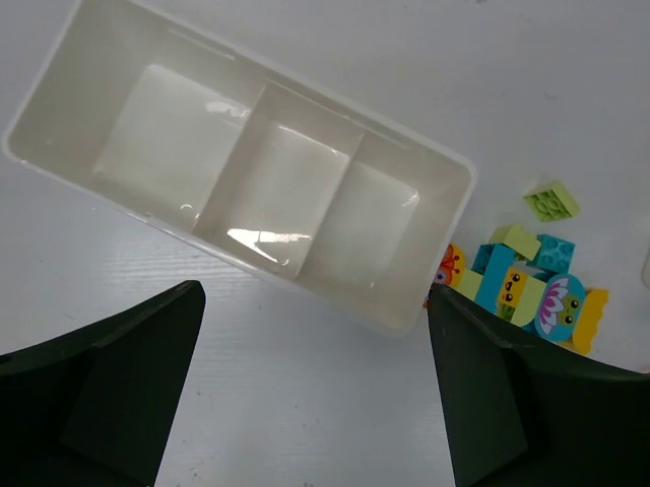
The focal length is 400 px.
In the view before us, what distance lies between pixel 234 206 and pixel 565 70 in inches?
14.04

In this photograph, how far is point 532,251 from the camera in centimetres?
35.7

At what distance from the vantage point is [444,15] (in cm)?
39.2

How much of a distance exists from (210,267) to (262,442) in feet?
0.55

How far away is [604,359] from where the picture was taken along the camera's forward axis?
38.8 cm

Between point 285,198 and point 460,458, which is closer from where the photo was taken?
point 460,458

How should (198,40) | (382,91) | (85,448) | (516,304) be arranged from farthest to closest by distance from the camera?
(382,91) → (516,304) → (198,40) → (85,448)

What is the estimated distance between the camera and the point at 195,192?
0.37m

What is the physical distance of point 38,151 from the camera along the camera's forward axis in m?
0.30

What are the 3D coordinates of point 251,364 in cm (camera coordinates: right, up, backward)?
(-6.8, -10.8, -36.6)

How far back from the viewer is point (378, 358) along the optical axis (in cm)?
37.4

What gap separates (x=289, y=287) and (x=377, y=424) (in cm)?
18.0

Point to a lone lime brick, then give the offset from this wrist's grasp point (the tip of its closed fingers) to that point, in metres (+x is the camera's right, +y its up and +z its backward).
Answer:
(554, 199), offset (0.213, 0.060, -0.209)

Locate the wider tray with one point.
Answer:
(168,137)

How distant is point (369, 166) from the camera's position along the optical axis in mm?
378

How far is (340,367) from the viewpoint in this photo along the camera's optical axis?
0.37 meters

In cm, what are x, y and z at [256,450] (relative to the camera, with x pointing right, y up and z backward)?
(-6.3, -18.7, -36.3)

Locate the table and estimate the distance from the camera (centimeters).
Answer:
(306, 427), 36.7 centimeters

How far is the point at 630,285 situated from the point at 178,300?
0.44 m

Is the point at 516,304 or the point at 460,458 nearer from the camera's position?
the point at 460,458

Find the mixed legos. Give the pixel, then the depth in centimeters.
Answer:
[528,289], 35.4 centimeters
